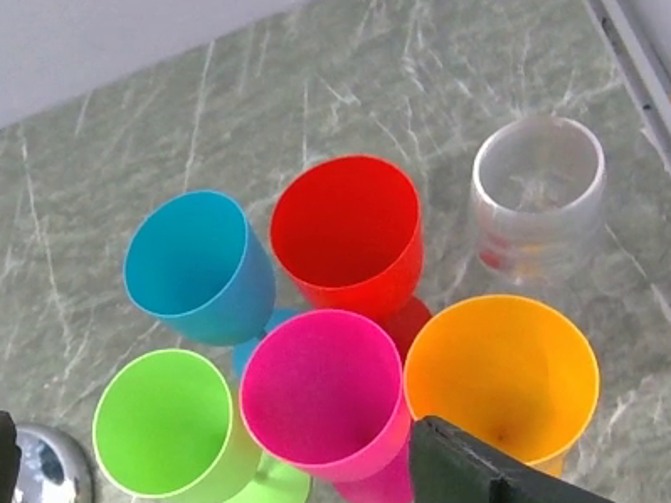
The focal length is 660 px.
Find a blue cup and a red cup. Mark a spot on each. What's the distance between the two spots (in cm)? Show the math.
Blue cup: pixel (197, 261), depth ≈ 45.0 cm
Red cup: pixel (347, 239), depth ≈ 41.8 cm
Offset in the image plane ≈ 9.7 cm
Depth offset = 45.0 − 41.8 = 3.2 cm
Distance = √(offset in the image plane² + depth offset²) = √(9.7² + 3.2²) = 10.2 cm
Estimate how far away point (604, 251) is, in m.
0.47
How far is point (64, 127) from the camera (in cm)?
72.8
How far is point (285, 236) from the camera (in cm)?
38.3
